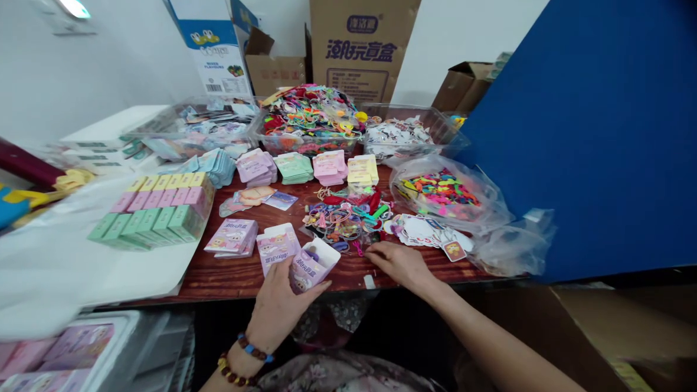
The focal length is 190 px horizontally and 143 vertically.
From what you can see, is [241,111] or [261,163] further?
[241,111]

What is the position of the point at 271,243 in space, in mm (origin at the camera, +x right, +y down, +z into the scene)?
(-170, 139, 394)

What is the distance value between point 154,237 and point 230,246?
0.468 feet

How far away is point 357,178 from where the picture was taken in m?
0.522

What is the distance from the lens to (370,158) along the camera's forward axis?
1.872 ft

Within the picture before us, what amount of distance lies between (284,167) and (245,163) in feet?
0.382

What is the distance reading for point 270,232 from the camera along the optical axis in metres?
0.416

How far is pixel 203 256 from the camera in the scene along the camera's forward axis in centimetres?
35.9

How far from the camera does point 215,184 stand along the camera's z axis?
0.484m

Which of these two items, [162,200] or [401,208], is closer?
[162,200]

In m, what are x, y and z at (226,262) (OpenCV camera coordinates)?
(-0.249, 0.181, 0.360)

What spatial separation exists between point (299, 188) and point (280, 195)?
62mm

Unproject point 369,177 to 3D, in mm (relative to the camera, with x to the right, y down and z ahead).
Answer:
(59, -69, 521)

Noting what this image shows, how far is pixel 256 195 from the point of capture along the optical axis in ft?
1.631

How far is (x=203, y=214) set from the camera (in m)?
0.410

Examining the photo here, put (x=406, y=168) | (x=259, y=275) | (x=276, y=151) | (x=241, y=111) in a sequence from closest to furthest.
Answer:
(x=259, y=275) < (x=406, y=168) < (x=276, y=151) < (x=241, y=111)

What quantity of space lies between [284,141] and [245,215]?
0.313m

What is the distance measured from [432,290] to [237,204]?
481 millimetres

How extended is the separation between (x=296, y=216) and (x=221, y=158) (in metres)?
0.316

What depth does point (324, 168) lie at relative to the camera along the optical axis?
50.6 centimetres

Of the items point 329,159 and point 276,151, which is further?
point 276,151

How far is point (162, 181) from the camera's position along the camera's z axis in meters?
0.392

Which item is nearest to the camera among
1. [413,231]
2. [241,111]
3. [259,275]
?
[259,275]
